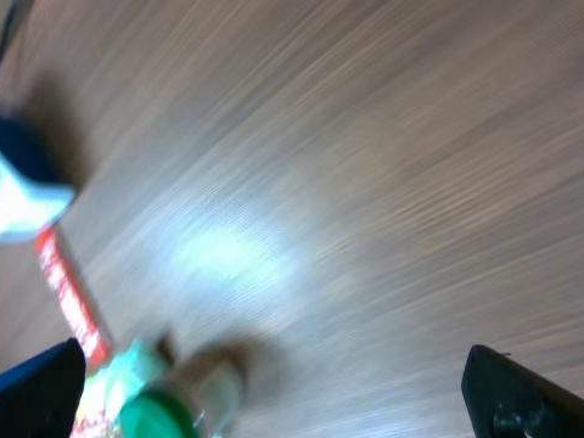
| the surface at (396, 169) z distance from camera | 26 cm |
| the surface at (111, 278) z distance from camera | 39 cm |
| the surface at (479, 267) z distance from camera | 25 cm |
